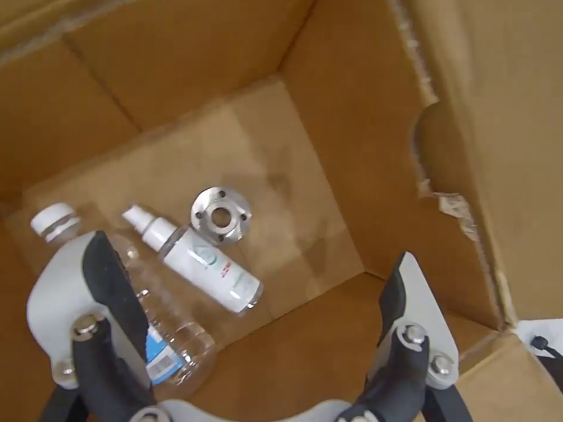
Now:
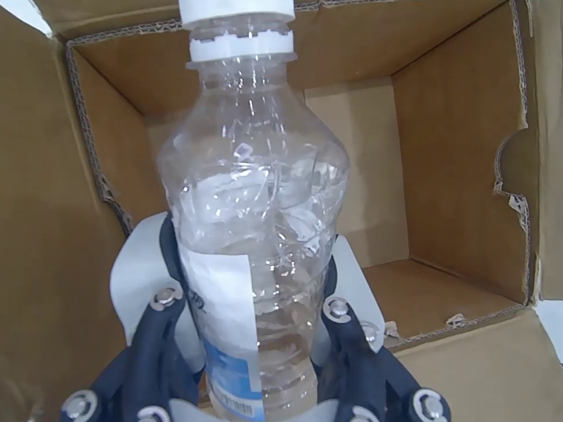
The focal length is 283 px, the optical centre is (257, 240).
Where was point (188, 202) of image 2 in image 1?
moved
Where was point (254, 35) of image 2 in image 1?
moved
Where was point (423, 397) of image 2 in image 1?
on the gripper
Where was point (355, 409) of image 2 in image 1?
on the gripper
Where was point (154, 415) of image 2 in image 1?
on the gripper
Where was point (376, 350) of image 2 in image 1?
on the gripper
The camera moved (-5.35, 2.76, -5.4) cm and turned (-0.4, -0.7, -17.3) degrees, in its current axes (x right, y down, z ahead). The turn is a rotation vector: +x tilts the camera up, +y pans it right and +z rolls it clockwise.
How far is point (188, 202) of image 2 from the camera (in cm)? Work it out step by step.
Match in image 1: it moved, so can't triangulate
Depth: about 8.3 cm
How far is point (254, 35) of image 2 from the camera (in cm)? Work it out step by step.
Match in image 1: it moved, so can't triangulate
Depth: about 7.1 cm
